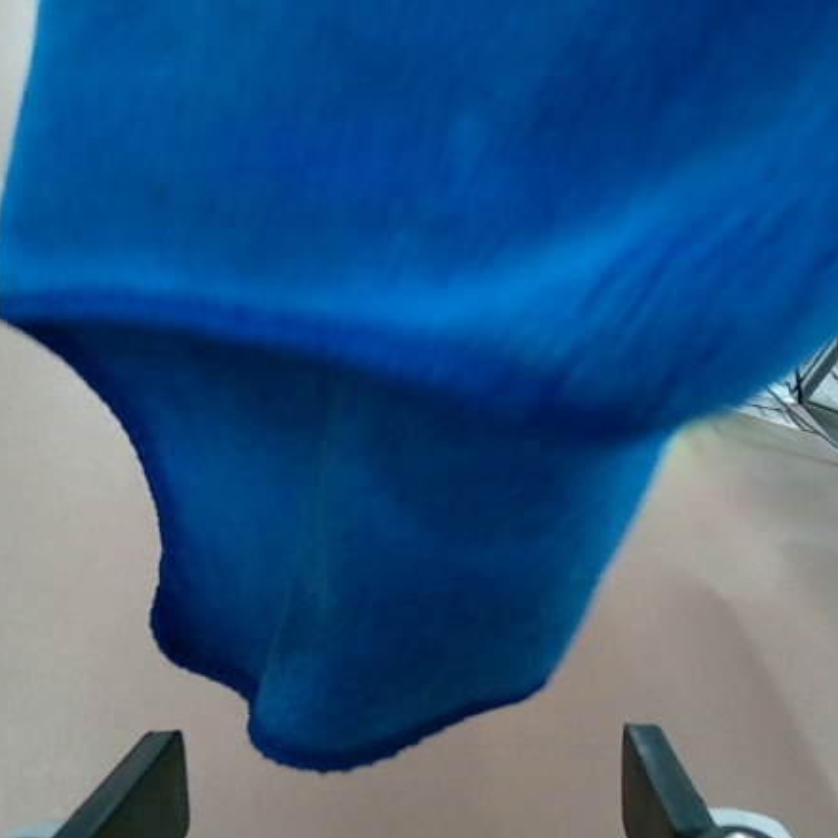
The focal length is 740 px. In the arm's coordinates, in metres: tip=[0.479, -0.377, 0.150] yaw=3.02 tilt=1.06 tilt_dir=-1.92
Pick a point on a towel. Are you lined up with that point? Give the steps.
Towel: pixel (399, 270)
Going straight down, the gripper lands at: (408, 742)
Gap right in the picture ≈ -0.034 m
Gap up in the picture ≈ 0.023 m
Picture right, in the arm's axes = (cos(yaw), sin(yaw)) = (cos(3.02), sin(3.02)) = (-0.993, 0.121)
Picture up, in the arm's axes = (-sin(yaw), cos(yaw)) = (-0.121, -0.993)
Move = gap right · picture right + gap up · picture up = -0.034 · (-0.993, 0.121) + 0.023 · (-0.121, -0.993) = (0.031, -0.027) m
New position = tip + move = (0.479, -0.377) + (0.031, -0.027) = (0.510, -0.404) m
Distance to move = √(0.031² + (-0.027)²) = 0.041 m
Lined up (within 0.02 m)? 0.041 ≥ 0.02, so no
